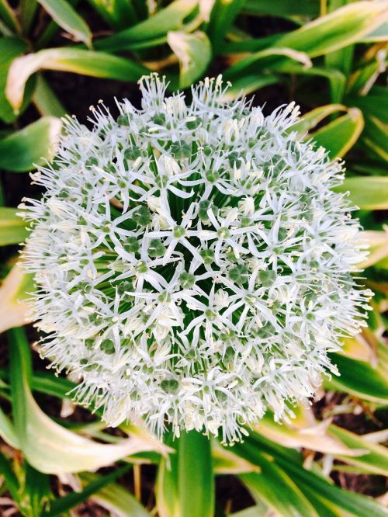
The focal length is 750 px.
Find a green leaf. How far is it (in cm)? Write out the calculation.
Location: (53, 435)
Endpoints: (10, 372), (106, 465)
Apparent size = sqrt((106 - 10)**2 + (465 - 372)**2) = 134 px
Actual size ~ 5.5 cm
Depth = focal length * actual size / apparent size = 750 * 5.5 / 134 = 30.8 cm
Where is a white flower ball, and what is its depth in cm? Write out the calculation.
Location: (192, 261)
Endpoints: (142, 81), (251, 425)
Apparent size = sqrt((251 - 142)**2 + (425 - 81)**2) = 361 px
Actual size ~ 13.6 cm
Depth = focal length * actual size / apparent size = 750 * 13.6 / 361 = 28.3 cm
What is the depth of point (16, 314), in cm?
32.3
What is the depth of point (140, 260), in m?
0.262
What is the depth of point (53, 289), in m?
0.283
